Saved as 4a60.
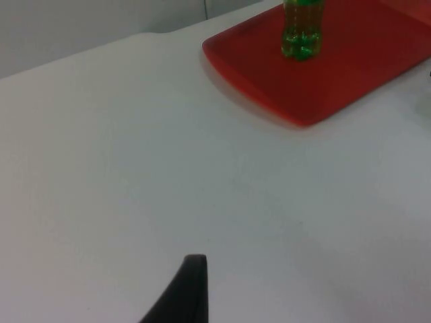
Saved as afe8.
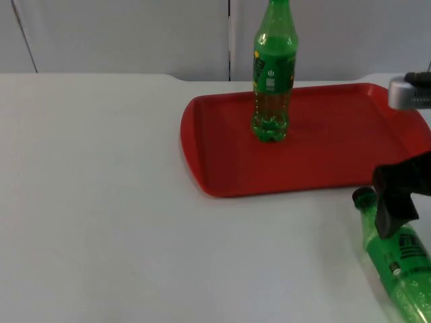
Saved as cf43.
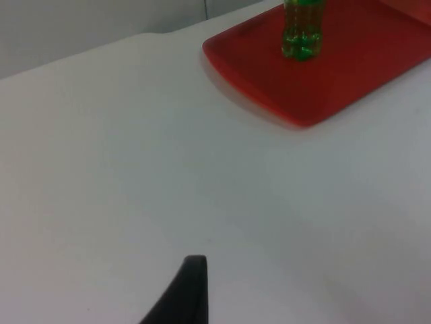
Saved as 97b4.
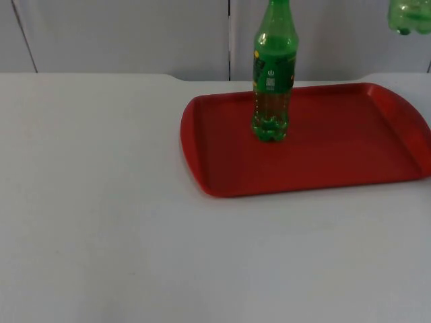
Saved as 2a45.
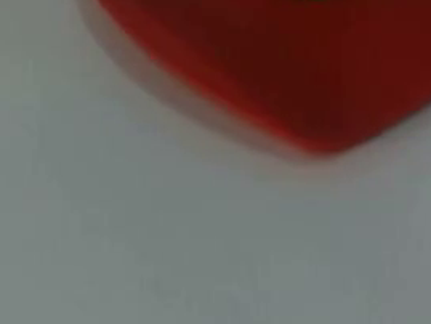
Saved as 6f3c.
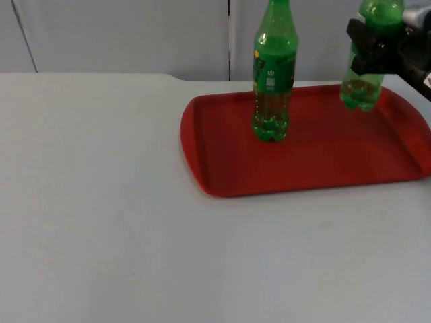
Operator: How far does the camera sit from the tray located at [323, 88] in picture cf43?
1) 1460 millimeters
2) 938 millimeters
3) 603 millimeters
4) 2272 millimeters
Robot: 3)
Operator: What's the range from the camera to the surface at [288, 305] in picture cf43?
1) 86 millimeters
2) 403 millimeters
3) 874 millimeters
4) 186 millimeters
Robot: 2)
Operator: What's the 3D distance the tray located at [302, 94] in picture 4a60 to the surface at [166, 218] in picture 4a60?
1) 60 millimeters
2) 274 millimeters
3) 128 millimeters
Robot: 2)
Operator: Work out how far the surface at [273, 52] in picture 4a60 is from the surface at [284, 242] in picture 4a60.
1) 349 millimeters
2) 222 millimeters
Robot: 1)
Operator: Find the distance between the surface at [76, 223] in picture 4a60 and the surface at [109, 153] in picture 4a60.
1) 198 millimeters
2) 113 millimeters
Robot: 2)
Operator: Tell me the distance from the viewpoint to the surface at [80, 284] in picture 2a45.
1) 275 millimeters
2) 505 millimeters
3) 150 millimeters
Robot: 2)
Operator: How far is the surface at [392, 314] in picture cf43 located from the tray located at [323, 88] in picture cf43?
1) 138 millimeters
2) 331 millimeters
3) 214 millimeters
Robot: 2)
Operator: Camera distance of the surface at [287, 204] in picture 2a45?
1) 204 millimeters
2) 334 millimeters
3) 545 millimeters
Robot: 3)
